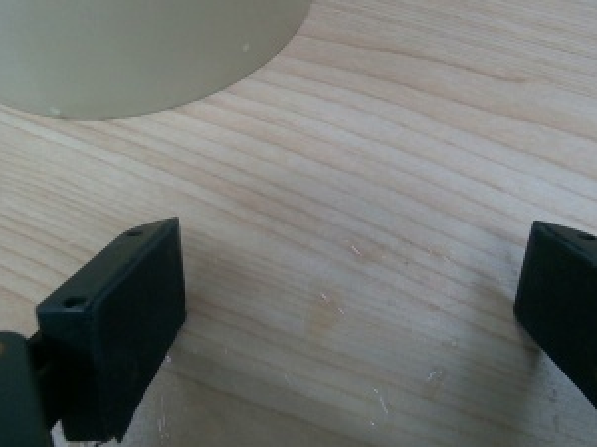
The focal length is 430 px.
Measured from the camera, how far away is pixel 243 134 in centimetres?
12.7

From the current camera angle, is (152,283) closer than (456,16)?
Yes

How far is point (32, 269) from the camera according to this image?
10.8cm

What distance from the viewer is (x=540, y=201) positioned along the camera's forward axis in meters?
0.114

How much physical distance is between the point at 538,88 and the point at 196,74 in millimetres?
105

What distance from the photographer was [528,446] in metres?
0.087

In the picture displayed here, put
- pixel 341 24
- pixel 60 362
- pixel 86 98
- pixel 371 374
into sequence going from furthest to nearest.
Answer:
pixel 341 24, pixel 86 98, pixel 371 374, pixel 60 362

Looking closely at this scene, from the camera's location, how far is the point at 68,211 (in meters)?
0.116

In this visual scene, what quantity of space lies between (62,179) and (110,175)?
0.043 ft

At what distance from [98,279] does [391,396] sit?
0.063 metres

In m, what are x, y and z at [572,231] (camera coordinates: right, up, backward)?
(0.052, -0.001, -0.080)

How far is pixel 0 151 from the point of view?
0.126 meters

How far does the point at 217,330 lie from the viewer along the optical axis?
0.100 metres

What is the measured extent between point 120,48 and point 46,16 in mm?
16

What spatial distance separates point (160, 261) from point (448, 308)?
0.216 feet

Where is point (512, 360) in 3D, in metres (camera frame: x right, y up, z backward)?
(0.048, -0.031, -0.095)

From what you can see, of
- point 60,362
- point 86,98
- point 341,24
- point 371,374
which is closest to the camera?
point 60,362

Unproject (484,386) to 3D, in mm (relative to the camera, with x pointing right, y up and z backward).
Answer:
(40, -36, -93)

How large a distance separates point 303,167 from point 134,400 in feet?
0.240

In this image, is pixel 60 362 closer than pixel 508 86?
Yes

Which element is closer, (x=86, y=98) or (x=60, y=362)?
(x=60, y=362)

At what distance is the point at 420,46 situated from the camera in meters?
0.144

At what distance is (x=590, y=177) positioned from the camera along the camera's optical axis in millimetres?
118
